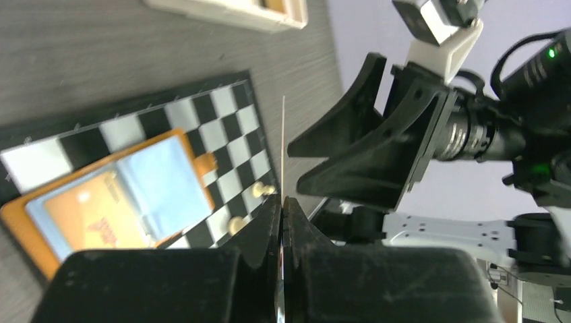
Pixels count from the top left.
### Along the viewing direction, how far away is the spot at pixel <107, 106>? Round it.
27 centimetres

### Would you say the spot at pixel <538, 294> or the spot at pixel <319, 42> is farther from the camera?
the spot at pixel <538, 294>

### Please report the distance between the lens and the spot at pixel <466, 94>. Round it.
23 centimetres

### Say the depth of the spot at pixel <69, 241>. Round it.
23 centimetres

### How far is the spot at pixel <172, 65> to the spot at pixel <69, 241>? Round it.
22 centimetres

